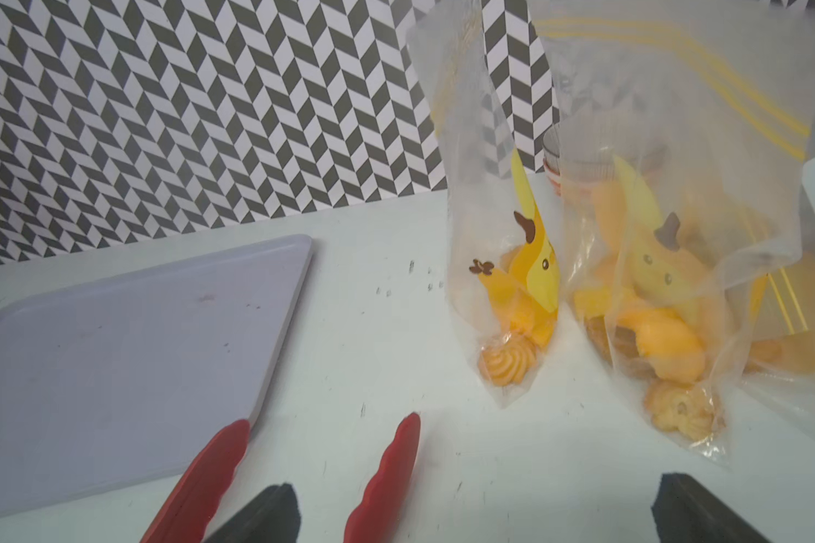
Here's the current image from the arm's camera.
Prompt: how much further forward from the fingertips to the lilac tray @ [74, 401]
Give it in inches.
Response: Roughly 6.3 inches.

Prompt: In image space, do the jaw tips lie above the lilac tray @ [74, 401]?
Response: No.

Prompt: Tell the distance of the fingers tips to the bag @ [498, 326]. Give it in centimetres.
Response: I estimate 15.5 centimetres.

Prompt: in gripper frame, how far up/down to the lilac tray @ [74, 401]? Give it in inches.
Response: Shift 4.7 inches down.

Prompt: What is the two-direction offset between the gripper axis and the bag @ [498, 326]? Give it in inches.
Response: Move the gripper 1.1 inches right and 1.7 inches down.

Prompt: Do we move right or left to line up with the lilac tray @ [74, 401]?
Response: I'm going with left.

